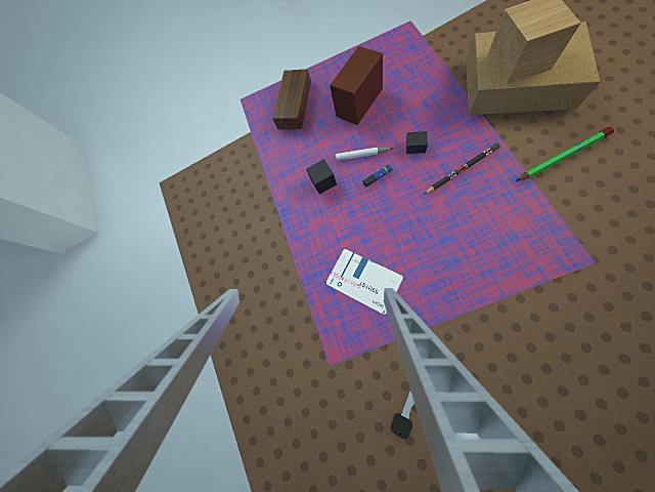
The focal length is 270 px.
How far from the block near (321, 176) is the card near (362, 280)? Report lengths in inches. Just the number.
6.0
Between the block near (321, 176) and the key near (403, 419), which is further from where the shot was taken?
block
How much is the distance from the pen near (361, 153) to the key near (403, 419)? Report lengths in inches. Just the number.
13.6
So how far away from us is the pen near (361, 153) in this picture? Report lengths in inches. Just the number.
15.8
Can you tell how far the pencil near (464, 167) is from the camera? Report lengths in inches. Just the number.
14.5
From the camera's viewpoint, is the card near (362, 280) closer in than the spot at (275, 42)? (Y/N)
Y
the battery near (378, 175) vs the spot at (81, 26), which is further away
spot at (81, 26)
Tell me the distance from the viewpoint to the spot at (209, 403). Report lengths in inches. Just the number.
37.8
